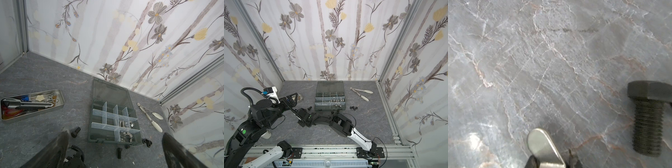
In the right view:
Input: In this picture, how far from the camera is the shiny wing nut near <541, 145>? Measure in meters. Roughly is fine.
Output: 0.08 m, roughly.
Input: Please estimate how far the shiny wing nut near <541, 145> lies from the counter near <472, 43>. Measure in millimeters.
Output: Around 94 mm.
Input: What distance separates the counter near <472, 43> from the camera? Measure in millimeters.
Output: About 119 mm from the camera.
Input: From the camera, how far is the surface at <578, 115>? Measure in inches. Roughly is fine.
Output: Around 4 in.
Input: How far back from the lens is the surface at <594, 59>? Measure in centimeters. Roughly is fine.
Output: Its depth is about 12 cm.
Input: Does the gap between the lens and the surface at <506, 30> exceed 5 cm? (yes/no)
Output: yes
